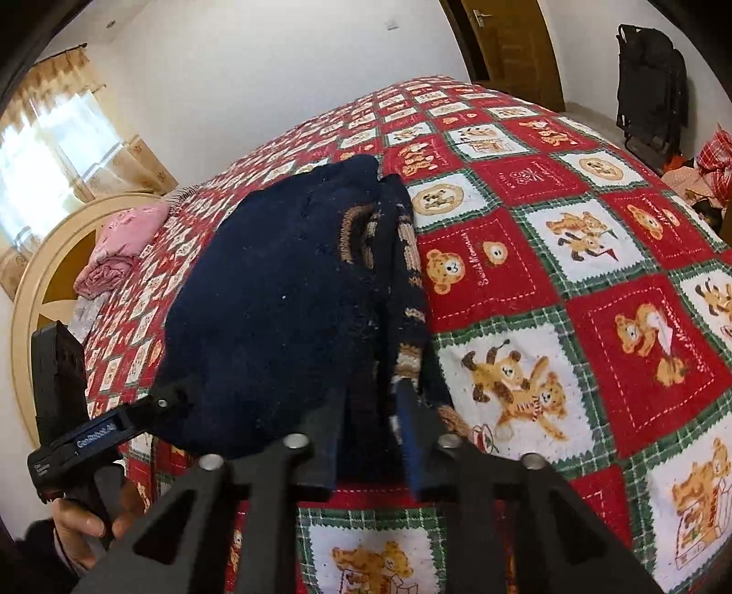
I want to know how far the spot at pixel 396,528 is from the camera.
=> Roughly 4.4 inches
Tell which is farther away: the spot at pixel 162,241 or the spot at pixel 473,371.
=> The spot at pixel 162,241
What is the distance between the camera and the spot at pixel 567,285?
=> Roughly 5.4 inches
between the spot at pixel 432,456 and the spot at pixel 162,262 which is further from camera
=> The spot at pixel 162,262
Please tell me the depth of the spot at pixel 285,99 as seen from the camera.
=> Roughly 59.6 inches
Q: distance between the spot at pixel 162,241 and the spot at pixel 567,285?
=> Roughly 45.7 inches
